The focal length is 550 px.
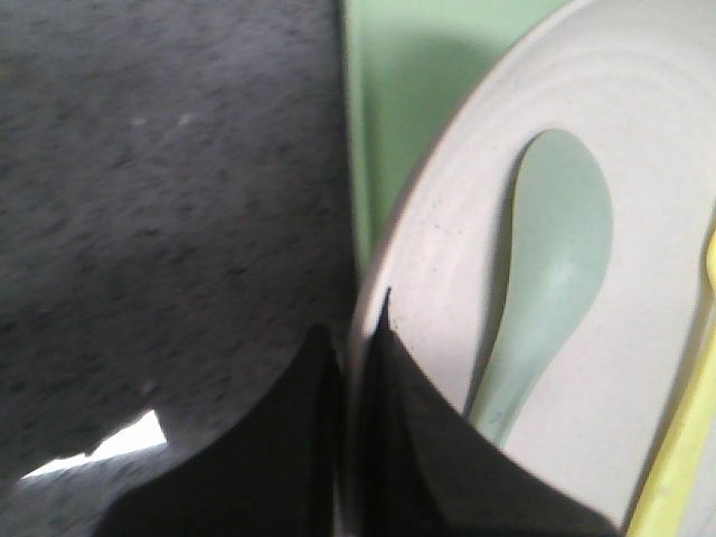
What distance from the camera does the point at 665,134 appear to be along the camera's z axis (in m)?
0.187

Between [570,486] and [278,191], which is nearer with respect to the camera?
[570,486]

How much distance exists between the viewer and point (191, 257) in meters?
0.192

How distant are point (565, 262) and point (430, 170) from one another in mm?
67

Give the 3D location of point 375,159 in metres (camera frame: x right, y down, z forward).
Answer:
(0.007, -0.036, 0.233)

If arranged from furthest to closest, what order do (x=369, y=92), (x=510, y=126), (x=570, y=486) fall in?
(x=369, y=92) > (x=570, y=486) > (x=510, y=126)

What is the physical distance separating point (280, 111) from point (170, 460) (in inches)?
5.16

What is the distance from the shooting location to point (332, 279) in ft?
0.719

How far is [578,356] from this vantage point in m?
0.184

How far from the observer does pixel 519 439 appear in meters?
0.174

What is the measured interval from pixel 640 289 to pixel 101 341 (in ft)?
0.599

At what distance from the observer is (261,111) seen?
0.211 m

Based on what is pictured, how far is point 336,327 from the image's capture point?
21.8 centimetres

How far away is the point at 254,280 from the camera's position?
0.203m

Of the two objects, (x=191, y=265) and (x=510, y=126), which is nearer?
(x=510, y=126)

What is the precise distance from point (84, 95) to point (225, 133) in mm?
47

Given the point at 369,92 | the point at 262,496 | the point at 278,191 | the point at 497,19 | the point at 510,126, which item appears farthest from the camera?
the point at 497,19

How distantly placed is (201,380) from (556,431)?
120 millimetres

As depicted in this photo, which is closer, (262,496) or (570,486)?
(262,496)

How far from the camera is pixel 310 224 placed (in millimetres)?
216

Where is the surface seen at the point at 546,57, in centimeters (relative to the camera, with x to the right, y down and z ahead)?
(5.2, -5.2, 15.3)

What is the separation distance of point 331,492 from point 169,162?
0.434 feet

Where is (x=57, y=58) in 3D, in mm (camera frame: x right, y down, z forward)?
(-96, -59, 176)
